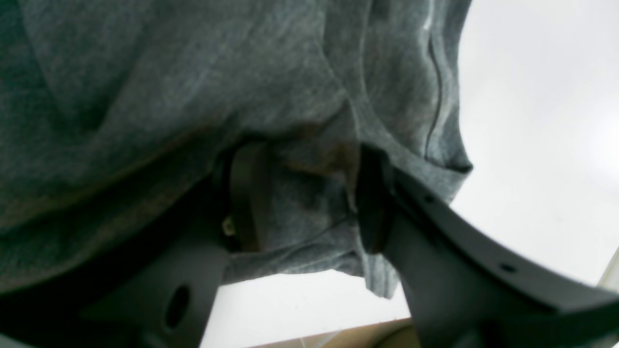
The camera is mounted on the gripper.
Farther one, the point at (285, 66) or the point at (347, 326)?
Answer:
point at (347, 326)
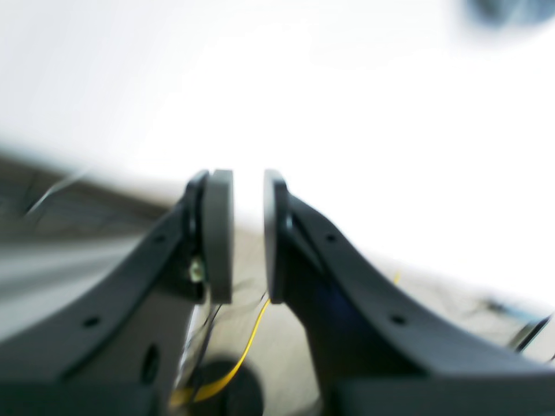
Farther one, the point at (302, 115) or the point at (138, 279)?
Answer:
point at (302, 115)
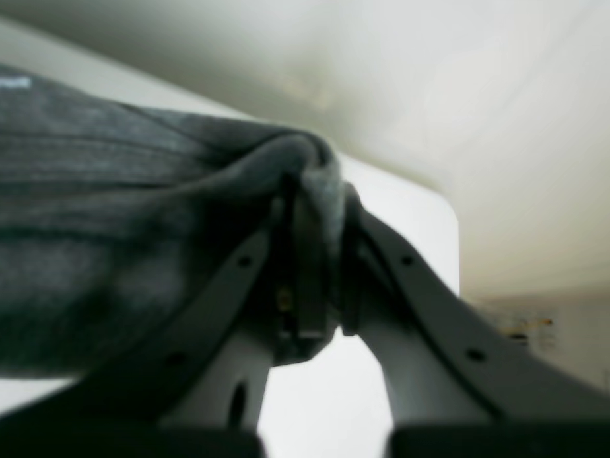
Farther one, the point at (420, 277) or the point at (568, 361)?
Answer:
point at (568, 361)
